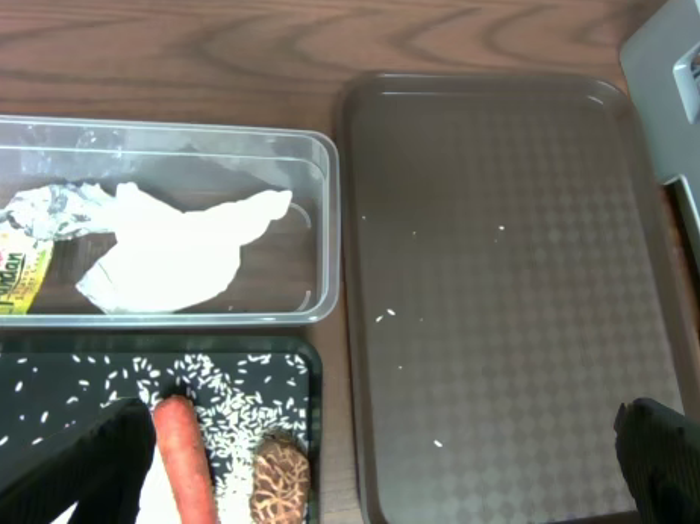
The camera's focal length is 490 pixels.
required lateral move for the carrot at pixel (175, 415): left
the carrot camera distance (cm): 34.0
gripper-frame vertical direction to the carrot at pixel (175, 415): down
